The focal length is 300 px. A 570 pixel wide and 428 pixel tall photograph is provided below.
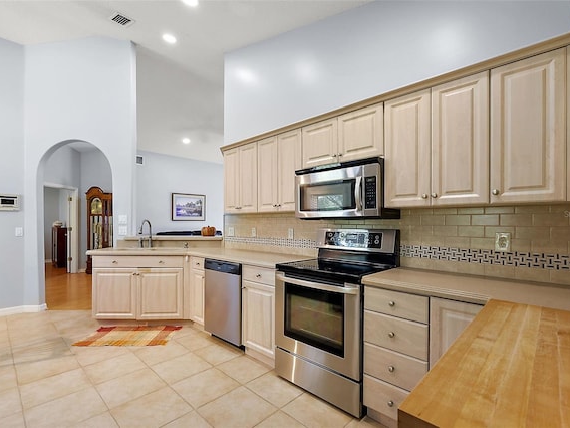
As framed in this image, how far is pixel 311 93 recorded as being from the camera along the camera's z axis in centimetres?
312

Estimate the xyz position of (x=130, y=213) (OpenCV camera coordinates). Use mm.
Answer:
(-1995, -7, 3781)

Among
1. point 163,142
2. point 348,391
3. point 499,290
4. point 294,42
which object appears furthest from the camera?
point 163,142

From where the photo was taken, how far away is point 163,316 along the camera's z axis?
130 inches

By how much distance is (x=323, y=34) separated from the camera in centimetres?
307

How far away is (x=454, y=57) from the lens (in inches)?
89.8

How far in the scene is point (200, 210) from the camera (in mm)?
8807

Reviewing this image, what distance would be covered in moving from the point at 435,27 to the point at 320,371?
9.04 feet

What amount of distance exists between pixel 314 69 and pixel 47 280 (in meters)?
6.37

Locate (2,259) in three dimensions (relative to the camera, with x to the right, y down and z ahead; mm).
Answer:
(-3620, 585, 3709)

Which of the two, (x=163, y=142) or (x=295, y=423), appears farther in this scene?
(x=163, y=142)

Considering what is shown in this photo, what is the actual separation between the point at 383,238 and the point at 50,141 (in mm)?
4358

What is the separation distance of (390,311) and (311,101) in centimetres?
224

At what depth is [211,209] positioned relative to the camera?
9078 mm

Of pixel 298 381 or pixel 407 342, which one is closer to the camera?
pixel 407 342

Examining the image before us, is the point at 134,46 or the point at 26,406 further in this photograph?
the point at 134,46

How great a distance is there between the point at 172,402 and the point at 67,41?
14.9ft

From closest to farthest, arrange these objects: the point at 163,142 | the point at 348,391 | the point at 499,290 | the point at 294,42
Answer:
the point at 499,290 < the point at 348,391 < the point at 294,42 < the point at 163,142

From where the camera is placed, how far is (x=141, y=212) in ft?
24.7

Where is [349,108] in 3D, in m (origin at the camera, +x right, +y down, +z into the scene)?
(0.52, -0.85, 2.38)

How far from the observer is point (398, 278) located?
1.85 meters

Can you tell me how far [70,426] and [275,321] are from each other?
4.70 feet

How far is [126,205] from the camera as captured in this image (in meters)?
3.76
